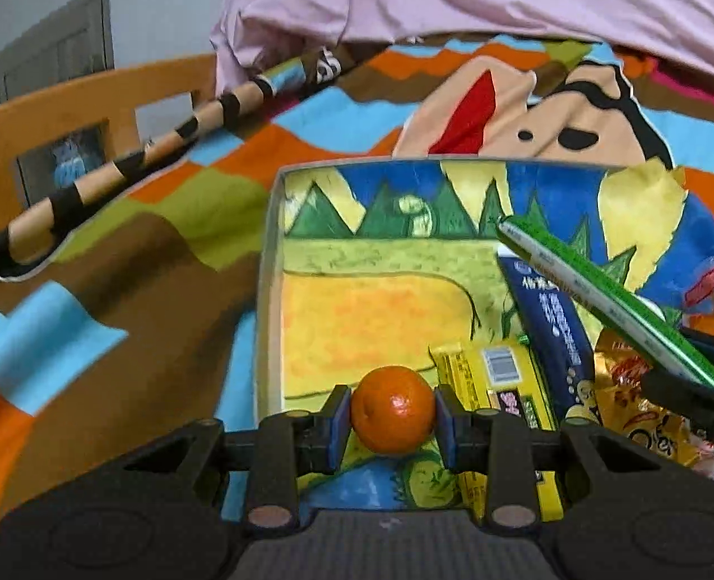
> How far from the camera would you say the point at (168, 363) is?
16.7 cm.
> Distance between the point at (168, 363) and the point at (82, 337) please
5.2 cm.
> The point at (89, 275) — depth?
17.6 cm.
> Is the point at (307, 279) more than 60 cm from where the picture was taken? (yes/no)
No.
> Is the point at (208, 272) less than 50 cm away from where the picture was taken? (yes/no)
Yes.
